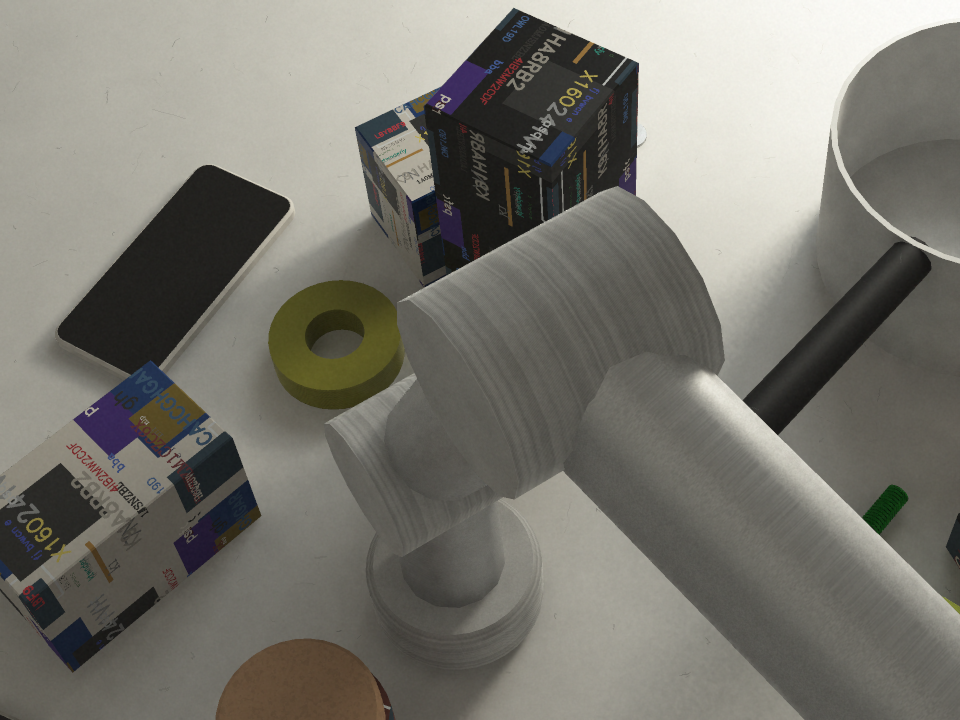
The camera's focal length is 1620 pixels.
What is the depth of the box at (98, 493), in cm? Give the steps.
True span ≈ 9.8 cm
Edges: (51, 436), (176, 586)
Span in the image = √((176 - 51)² + (586 - 436)²) = 195 px
Depth = focal length × true span / span in the image = 1620 × 9.8 / 195 = 81.4 cm
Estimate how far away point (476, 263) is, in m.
0.448
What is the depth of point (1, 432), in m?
0.865
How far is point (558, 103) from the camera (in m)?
0.703
